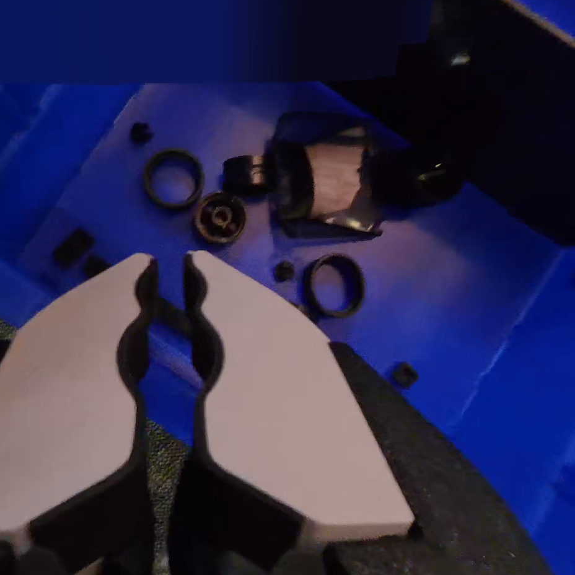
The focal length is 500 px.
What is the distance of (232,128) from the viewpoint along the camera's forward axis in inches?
8.10

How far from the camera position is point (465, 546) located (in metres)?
0.07

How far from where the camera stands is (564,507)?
0.537 feet

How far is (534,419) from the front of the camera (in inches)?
7.53

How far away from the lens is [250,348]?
9.4cm

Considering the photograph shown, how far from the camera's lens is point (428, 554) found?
67 millimetres

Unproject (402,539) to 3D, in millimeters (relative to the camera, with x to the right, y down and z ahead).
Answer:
(13, 32, 68)

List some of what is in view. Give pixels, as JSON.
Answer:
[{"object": "crumpled clear bag", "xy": [324, 175]}]

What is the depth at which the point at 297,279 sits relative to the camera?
0.21 m

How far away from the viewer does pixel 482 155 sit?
208mm
